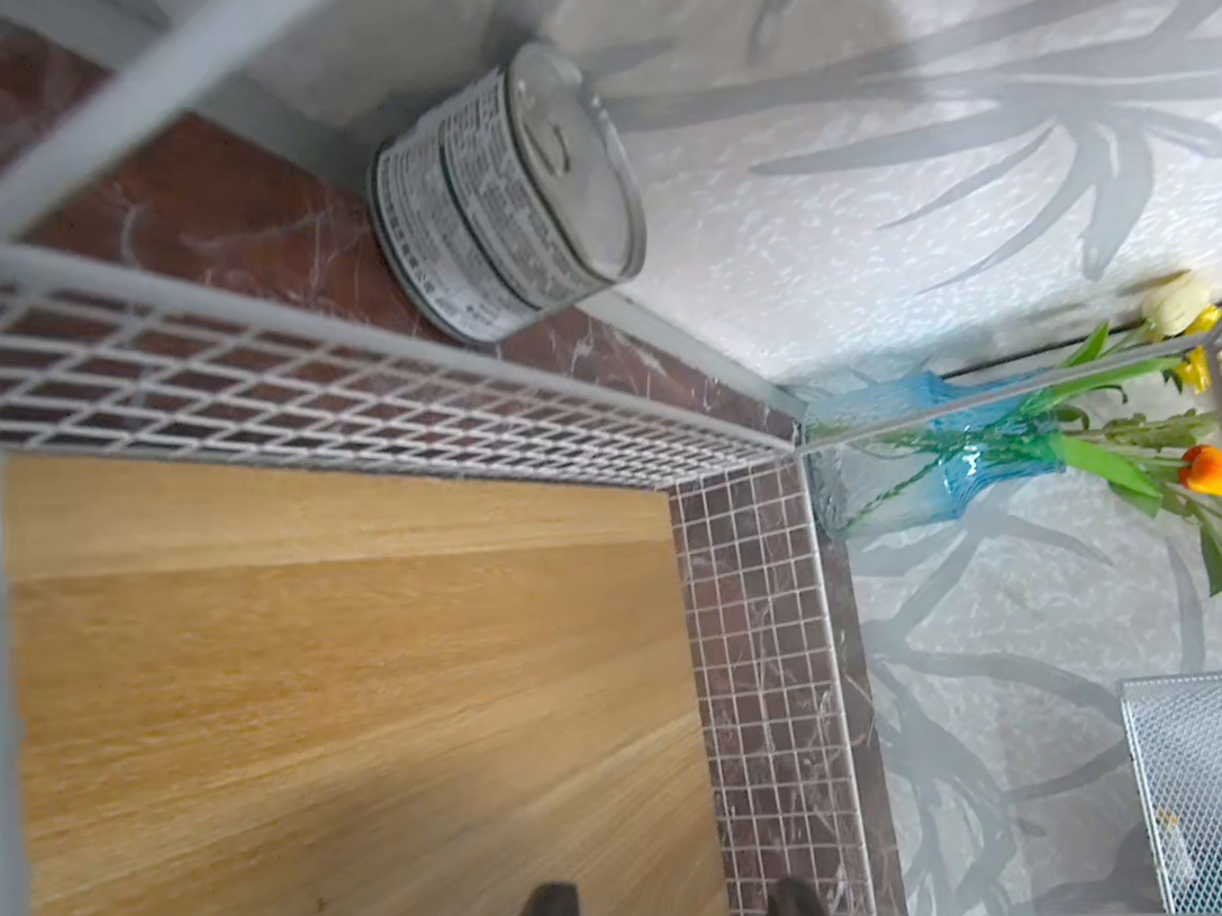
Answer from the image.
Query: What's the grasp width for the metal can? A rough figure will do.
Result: Side to side, the width of the metal can is about 9 cm.
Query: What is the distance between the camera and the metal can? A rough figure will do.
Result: Relative to the camera, the metal can sits at a depth of 23 cm.
